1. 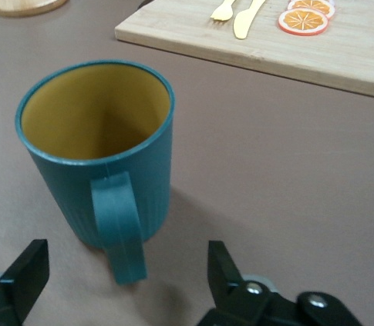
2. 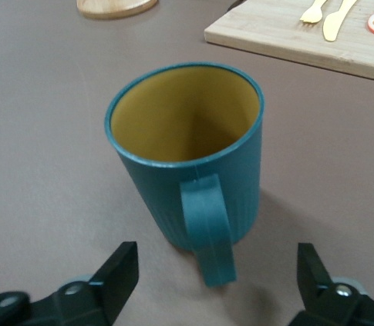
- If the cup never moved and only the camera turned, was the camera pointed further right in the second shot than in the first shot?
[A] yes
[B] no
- B
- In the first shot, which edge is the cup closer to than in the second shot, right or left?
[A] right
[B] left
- B
